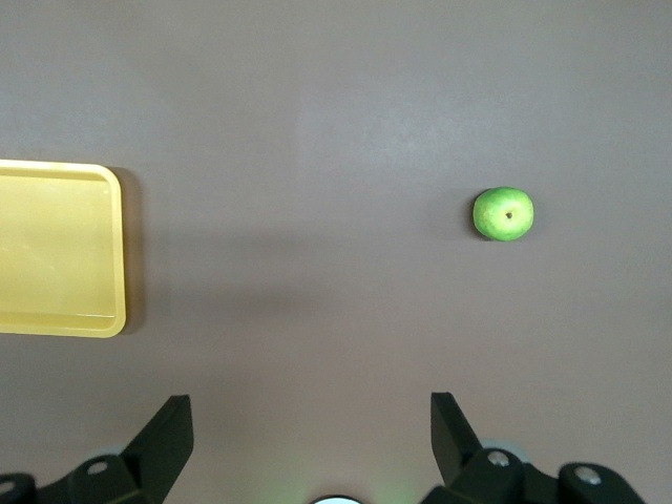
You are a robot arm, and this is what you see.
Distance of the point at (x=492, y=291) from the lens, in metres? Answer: 0.635
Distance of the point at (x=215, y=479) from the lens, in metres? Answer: 0.703
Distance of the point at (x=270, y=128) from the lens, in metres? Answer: 0.595
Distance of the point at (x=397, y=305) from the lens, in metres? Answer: 0.641
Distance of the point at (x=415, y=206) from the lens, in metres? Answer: 0.613
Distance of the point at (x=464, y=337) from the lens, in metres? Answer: 0.649
